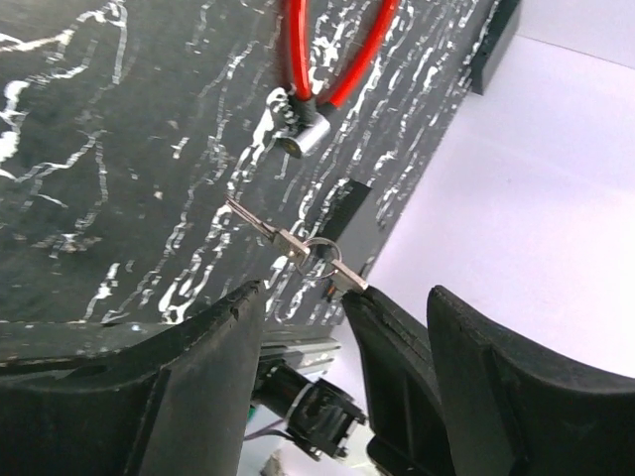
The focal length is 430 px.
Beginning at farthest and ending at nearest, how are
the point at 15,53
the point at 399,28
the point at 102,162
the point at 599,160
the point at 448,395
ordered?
the point at 599,160 → the point at 399,28 → the point at 102,162 → the point at 15,53 → the point at 448,395

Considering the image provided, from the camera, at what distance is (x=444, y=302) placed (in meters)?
0.12

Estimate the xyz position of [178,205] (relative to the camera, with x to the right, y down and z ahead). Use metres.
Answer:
(-0.098, -0.023, 0.314)

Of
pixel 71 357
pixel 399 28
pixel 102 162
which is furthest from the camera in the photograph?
pixel 399 28

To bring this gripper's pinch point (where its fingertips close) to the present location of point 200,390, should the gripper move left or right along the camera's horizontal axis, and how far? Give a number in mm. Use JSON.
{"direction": "left", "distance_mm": 33}

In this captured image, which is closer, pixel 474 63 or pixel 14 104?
pixel 14 104

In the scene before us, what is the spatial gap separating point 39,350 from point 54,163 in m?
0.13

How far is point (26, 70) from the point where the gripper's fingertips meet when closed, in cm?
17.1

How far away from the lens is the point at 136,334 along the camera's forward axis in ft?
1.12

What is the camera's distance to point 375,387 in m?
0.18

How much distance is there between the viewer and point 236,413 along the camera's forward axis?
0.378 feet

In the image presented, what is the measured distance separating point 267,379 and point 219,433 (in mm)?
507

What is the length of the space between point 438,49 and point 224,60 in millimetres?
413

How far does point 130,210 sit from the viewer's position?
281 millimetres

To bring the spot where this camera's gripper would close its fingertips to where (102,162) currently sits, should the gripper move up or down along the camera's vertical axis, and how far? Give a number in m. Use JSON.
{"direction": "up", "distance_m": 0.061}

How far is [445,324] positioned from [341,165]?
1.346 feet

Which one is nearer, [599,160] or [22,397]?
[22,397]

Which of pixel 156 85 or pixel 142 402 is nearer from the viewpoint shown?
pixel 142 402

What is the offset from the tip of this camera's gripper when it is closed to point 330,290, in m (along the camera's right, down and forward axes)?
(0.014, 0.065, 0.542)

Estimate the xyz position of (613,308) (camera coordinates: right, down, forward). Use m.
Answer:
(0.524, 0.126, 0.713)

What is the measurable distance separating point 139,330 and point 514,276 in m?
0.67

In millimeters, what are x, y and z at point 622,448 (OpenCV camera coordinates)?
(34, 24, 45)

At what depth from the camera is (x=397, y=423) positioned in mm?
182

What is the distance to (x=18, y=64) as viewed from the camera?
193 millimetres

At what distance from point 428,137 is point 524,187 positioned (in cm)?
22.4

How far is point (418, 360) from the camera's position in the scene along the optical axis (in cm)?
16.1

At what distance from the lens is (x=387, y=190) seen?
69.6cm
